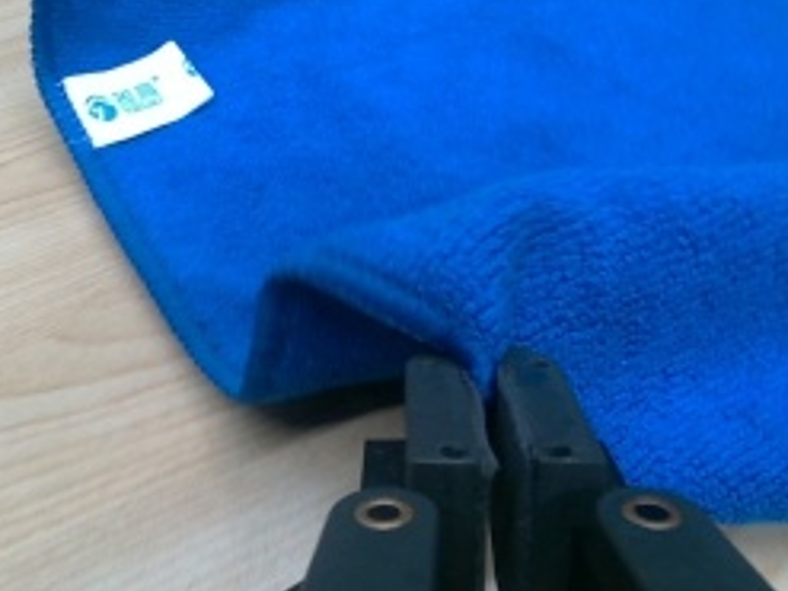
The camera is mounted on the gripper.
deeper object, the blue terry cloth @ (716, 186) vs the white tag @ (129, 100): The white tag.
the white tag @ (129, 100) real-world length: 0.034 m.
